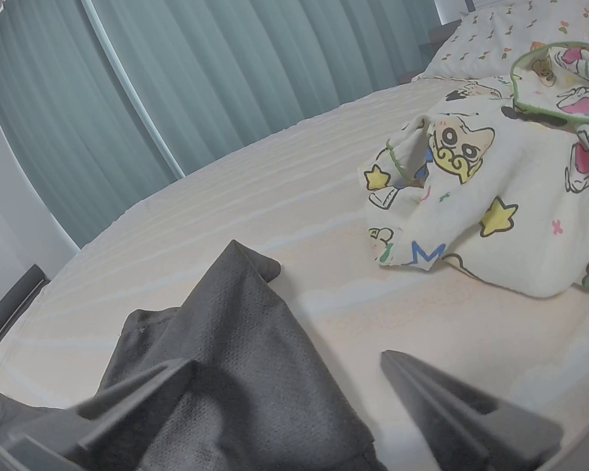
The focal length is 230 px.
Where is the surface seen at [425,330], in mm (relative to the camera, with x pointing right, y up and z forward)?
(58, -41, 88)

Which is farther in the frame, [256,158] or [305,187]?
[256,158]

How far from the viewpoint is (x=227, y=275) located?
0.117 m

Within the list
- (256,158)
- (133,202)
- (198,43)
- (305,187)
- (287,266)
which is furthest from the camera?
(133,202)

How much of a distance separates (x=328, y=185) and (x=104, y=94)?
1.711 m

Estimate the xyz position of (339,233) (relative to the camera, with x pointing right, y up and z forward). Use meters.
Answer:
(0.034, 0.001, 0.171)

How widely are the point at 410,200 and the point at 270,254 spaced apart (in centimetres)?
11.0

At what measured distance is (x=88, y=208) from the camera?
149.5cm

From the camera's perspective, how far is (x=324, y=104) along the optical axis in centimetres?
117.0

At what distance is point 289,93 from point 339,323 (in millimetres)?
1317

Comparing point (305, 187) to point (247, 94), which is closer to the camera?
point (305, 187)

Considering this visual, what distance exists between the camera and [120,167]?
4.360ft

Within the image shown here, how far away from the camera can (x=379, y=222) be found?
143 millimetres

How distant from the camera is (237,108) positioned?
1174 millimetres

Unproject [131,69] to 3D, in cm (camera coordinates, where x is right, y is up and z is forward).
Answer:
(-95.0, 101.6, 98.6)

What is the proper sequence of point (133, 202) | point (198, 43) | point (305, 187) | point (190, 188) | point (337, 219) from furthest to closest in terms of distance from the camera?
point (133, 202), point (198, 43), point (190, 188), point (305, 187), point (337, 219)

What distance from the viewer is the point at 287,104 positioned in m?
1.170

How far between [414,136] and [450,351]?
0.388 ft

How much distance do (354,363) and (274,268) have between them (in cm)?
8.4

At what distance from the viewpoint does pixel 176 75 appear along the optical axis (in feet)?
3.427

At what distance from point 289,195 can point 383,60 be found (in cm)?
130.1

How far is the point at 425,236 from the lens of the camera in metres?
0.101

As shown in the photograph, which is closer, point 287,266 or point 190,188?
point 287,266
